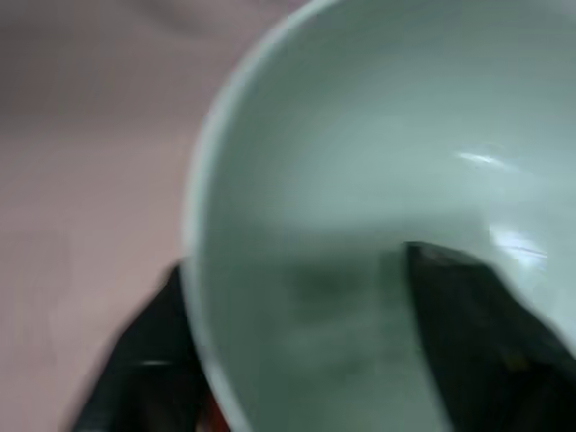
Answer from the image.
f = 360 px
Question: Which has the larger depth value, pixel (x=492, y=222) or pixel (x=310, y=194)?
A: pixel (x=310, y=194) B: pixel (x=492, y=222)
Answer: B

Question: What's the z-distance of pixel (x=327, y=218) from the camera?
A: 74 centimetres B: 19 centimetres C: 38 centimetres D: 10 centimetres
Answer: D

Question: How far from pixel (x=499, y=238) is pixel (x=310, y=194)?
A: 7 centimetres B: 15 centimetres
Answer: A

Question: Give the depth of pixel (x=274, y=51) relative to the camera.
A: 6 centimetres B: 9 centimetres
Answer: A

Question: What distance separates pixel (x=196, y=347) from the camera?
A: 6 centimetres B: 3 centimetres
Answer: A

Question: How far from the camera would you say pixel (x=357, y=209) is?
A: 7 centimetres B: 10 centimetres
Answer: B

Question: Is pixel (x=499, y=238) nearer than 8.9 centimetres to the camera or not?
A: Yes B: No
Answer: B

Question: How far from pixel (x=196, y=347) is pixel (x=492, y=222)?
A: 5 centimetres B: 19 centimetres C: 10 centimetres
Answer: C

